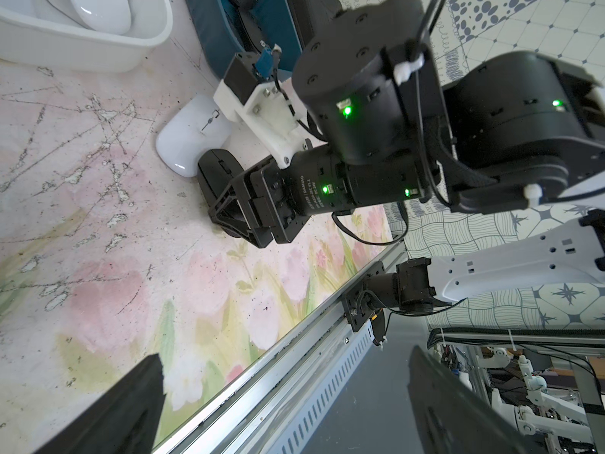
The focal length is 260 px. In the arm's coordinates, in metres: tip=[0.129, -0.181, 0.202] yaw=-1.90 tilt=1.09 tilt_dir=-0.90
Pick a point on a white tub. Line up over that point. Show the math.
White tub: at (18, 37)
Going straight down, the gripper lands at: (122, 347)
Error right in the picture: about -0.117 m
Error up in the picture: about 0.188 m
Picture right, in the arm's axes = (cos(yaw), sin(yaw)) = (cos(-1.90), sin(-1.90)) = (-0.323, -0.946)
Picture up, in the arm's axes = (-sin(yaw), cos(yaw)) = (0.946, -0.323)
Move = error right * picture right + error up * picture up = -0.117 * (-0.323, -0.946) + 0.188 * (0.946, -0.323) = (0.216, 0.050) m
Target = tip + move = (0.129, -0.181) + (0.216, 0.050) = (0.345, -0.131) m
Distance to move = sqrt(0.216^2 + 0.050^2) = 0.222 m
Lined up already (within 0.02 m)? 0.222 >= 0.02, so no
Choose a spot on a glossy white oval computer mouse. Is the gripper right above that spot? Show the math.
Glossy white oval computer mouse: at (105, 15)
Going straight down, the gripper lands at: (122, 347)
Error right in the picture: about -0.080 m
Error up in the picture: about 0.271 m
Picture right, in the arm's axes = (cos(yaw), sin(yaw)) = (cos(-1.90), sin(-1.90)) = (-0.323, -0.946)
Picture up, in the arm's axes = (-sin(yaw), cos(yaw)) = (0.946, -0.323)
Move = error right * picture right + error up * picture up = -0.080 * (-0.323, -0.946) + 0.271 * (0.946, -0.323) = (0.282, -0.012) m
Target = tip + move = (0.129, -0.181) + (0.282, -0.012) = (0.411, -0.193) m
Distance to move = sqrt(0.282^2 + (-0.012)^2) = 0.282 m
Lined up (within 0.02 m)? 0.282 >= 0.02, so no
